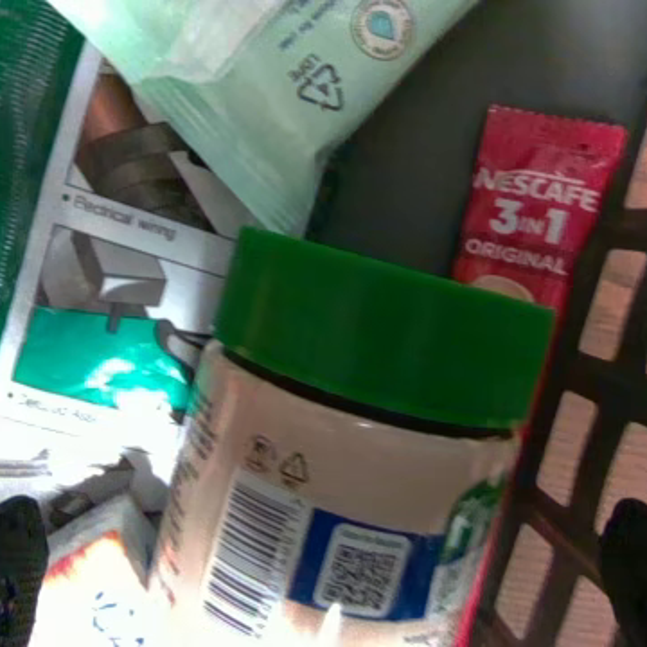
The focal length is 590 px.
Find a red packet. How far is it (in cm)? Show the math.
Pixel: (549, 155)
Edge pixels: (475, 183), (593, 222)
Span in pixels = sqrt((593 - 475)^2 + (222 - 183)^2) = 124 px
Actual span: about 3.0 cm
Depth = focal length * actual span / span in pixels = 590 * 3.0 / 124 = 14.3 cm
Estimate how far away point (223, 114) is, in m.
0.12
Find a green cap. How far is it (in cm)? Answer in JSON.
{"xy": [416, 344], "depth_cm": 9.2}
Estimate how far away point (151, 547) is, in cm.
14.1
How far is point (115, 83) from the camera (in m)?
0.13
